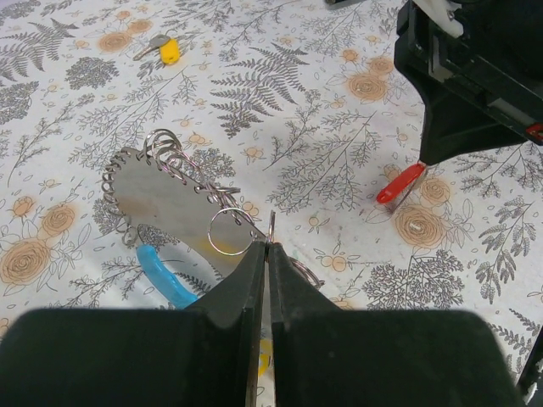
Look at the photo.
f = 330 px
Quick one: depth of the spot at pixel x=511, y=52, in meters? 0.152 m
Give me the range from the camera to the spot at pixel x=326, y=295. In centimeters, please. 24.7 cm
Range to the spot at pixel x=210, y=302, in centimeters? 8.2 cm
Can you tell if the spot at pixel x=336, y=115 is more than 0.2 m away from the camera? Yes
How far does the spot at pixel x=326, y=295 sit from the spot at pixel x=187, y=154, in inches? 7.2 in
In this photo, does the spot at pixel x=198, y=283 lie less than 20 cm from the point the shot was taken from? No
